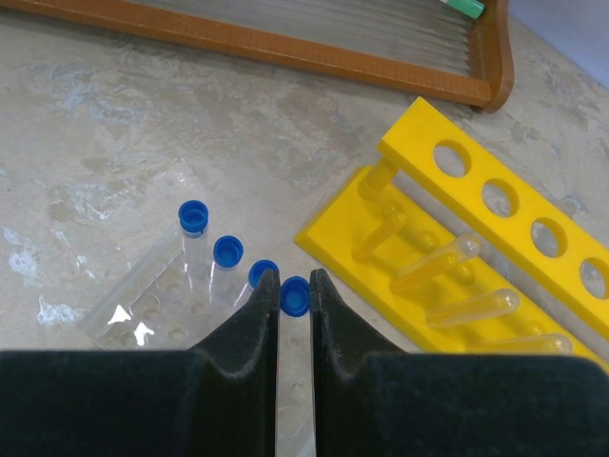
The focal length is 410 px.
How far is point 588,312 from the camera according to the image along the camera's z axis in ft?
0.660

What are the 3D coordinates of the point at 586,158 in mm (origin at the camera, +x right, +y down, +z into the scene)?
(248, -62, 361)

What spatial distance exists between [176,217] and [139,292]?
5.2 centimetres

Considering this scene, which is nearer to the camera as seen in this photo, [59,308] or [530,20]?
[59,308]

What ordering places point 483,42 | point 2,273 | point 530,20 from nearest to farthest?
1. point 2,273
2. point 483,42
3. point 530,20

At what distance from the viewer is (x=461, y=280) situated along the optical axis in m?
0.276

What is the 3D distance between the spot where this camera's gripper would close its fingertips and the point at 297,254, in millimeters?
124

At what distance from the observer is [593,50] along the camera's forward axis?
40.5 centimetres

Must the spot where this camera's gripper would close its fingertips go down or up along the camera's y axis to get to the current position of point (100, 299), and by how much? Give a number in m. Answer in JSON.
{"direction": "down", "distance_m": 0.024}

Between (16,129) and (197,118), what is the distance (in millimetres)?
114

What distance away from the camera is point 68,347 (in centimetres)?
22.6

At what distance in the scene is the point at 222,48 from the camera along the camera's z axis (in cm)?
28.9

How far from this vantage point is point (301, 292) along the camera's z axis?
0.134m

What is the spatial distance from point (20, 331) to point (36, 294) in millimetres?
21

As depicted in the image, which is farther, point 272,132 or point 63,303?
point 272,132

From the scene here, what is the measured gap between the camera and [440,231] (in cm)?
28.7

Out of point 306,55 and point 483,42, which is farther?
point 483,42

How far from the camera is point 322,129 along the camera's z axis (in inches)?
12.20

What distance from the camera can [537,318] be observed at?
281 millimetres

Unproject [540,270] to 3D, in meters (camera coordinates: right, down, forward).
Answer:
(0.117, 0.021, 0.202)

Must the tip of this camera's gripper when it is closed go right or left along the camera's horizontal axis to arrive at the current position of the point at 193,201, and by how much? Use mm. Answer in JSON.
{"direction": "left", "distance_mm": 46}

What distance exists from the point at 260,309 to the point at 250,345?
0.022 meters

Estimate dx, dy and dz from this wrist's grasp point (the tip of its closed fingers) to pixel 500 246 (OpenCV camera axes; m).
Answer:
(0.102, -0.009, 0.059)

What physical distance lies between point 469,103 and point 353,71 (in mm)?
100

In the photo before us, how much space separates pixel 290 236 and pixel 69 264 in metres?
0.136

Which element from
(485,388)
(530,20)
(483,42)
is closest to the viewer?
(485,388)

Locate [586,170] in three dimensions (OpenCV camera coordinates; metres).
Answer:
(0.245, -0.050, 0.356)
